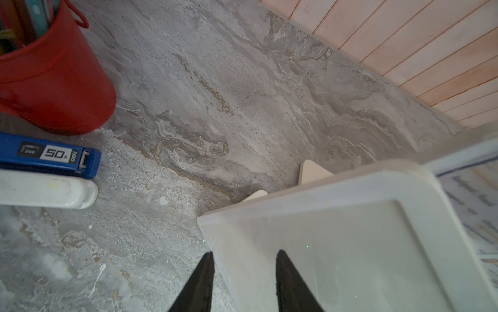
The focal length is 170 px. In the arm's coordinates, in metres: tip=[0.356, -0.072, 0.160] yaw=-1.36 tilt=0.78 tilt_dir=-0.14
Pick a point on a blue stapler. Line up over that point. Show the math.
Blue stapler: pixel (48, 155)
Where the gripper would land: (212, 232)
Gap right in the picture ≈ -0.156 m
Gap up in the picture ≈ 0.069 m
Picture right, in the arm's axes = (cos(yaw), sin(yaw)) = (cos(-1.36), sin(-1.36)) = (0.209, -0.978)
Picture up, in the arm's axes = (-sin(yaw), cos(yaw)) = (0.978, 0.209)
Move = gap right × picture right + gap up × picture up = -0.156 × (0.209, -0.978) + 0.069 × (0.978, 0.209) = (0.035, 0.167) m
Goal = tip + move = (0.356, -0.072) + (0.035, 0.167) = (0.391, 0.095) m
Length of the move = √(0.035² + 0.167²) = 0.171 m
Lined up before moving (within 0.02 m)? 0.171 ≥ 0.02, so no
